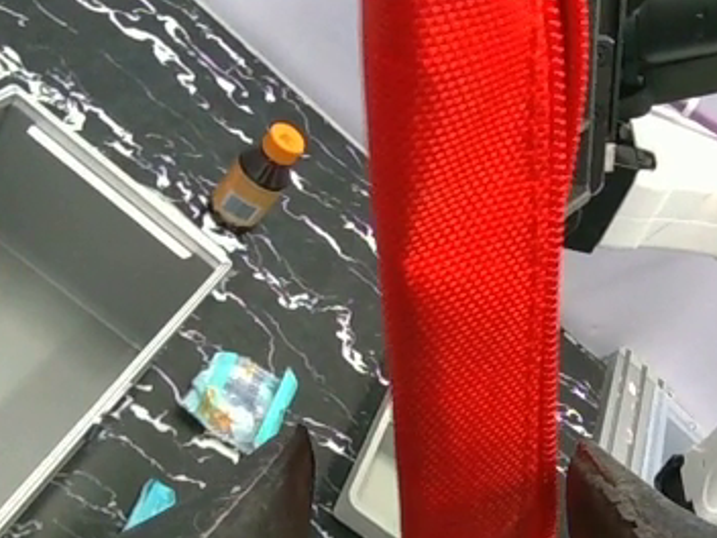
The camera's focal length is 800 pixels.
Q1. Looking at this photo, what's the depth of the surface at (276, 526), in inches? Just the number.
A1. 4.6

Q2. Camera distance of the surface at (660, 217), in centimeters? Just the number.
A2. 38.0

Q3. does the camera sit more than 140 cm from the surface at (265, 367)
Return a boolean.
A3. False

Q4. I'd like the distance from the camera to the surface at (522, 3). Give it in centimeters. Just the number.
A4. 9.9

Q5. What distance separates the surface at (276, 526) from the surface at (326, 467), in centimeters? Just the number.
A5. 49.7

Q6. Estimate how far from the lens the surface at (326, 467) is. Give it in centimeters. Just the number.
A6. 60.0

